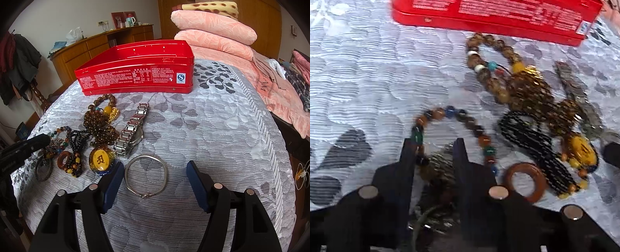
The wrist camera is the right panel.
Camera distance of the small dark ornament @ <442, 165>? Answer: 13.7 centimeters
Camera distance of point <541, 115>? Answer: 18.5 centimeters
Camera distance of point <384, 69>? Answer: 17.1 centimeters
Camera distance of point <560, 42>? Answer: 27.3 centimeters
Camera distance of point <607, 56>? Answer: 30.6 centimeters
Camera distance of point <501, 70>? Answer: 20.1 centimeters
